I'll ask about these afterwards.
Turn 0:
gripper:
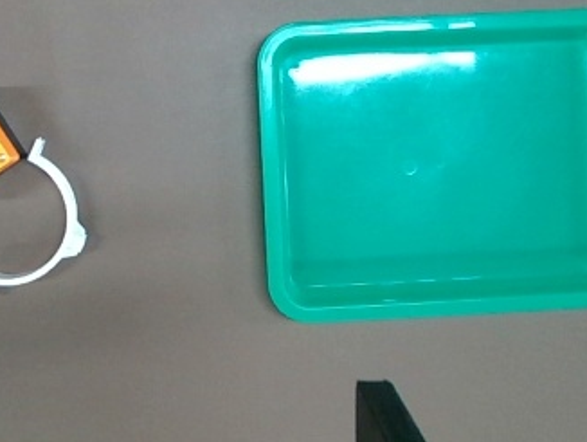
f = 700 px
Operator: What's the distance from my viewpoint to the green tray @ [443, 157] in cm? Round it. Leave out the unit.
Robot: 66
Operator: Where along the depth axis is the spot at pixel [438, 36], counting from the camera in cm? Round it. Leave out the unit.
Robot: 63
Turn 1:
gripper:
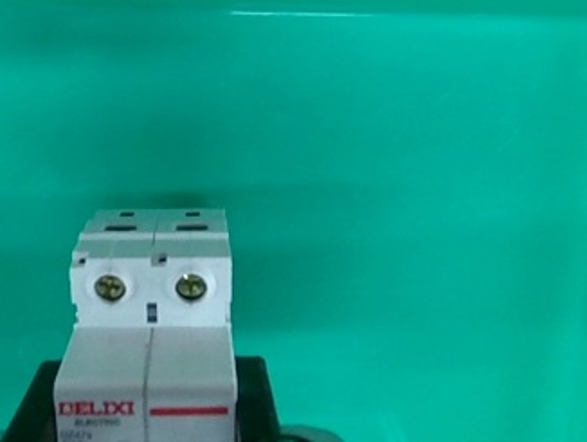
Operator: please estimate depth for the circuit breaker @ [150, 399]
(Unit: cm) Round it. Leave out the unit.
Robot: 14
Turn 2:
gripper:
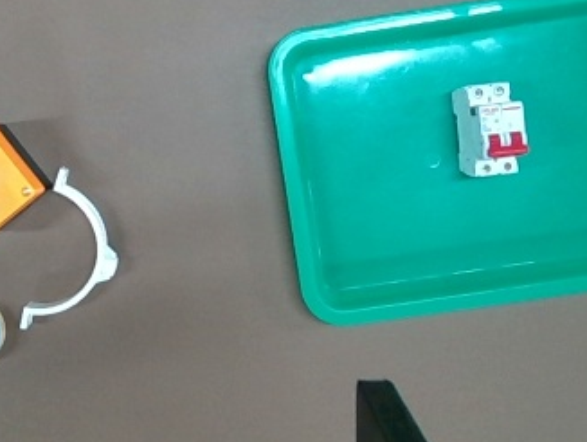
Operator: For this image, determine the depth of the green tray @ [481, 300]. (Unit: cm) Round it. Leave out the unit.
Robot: 65
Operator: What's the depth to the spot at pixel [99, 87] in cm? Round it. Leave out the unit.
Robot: 62
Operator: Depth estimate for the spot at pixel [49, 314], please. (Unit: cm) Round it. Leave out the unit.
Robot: 64
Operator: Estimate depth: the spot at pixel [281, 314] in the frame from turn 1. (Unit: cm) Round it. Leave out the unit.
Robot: 23
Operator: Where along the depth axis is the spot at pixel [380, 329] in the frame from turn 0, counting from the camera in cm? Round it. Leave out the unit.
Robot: 68
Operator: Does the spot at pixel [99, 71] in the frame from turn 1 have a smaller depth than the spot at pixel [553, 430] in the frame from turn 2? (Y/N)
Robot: Y
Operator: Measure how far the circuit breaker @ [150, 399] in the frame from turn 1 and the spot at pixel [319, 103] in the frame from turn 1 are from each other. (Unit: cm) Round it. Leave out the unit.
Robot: 10
